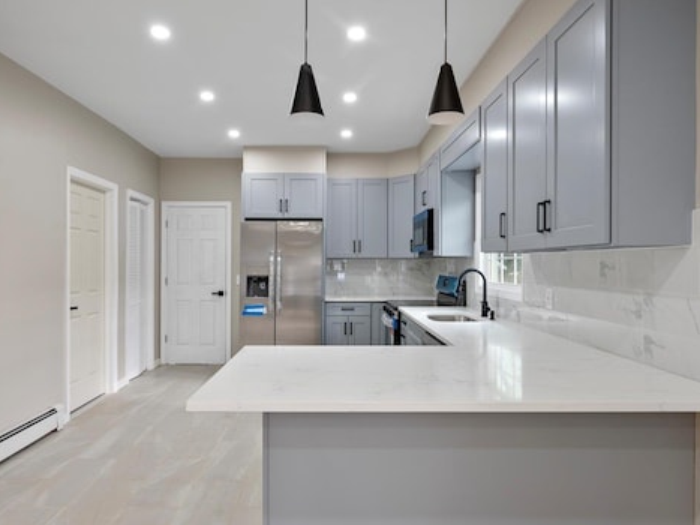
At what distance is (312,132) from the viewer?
4777 millimetres

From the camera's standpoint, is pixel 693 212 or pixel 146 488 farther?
pixel 146 488

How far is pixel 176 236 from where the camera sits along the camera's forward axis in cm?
564

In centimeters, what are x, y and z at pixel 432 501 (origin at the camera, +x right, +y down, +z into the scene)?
(27, 79, 148)

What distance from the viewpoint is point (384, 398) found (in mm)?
1276

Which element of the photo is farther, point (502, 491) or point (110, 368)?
point (110, 368)

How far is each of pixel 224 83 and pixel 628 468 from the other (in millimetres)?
3374

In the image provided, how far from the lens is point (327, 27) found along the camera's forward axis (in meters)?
2.65

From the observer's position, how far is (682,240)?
1568 millimetres

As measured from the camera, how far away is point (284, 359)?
1742 millimetres

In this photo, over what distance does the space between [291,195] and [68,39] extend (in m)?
2.75

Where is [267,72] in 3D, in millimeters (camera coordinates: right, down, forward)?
(-601, -1366, 3244)

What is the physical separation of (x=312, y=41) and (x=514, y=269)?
6.87ft

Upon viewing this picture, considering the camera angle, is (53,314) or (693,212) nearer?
(693,212)

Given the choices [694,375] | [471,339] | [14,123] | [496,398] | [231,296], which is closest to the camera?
[496,398]

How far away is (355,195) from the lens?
5.49m

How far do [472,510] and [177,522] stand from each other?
5.18 feet

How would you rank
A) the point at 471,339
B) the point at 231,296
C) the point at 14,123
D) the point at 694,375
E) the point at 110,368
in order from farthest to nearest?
the point at 231,296 → the point at 110,368 → the point at 14,123 → the point at 471,339 → the point at 694,375

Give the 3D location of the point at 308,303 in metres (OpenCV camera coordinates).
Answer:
(-0.48, 0.47, 5.03)

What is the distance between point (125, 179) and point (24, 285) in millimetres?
1902

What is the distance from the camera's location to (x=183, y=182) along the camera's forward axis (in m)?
5.69

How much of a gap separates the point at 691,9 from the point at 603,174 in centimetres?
63

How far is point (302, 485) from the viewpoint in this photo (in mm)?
1461
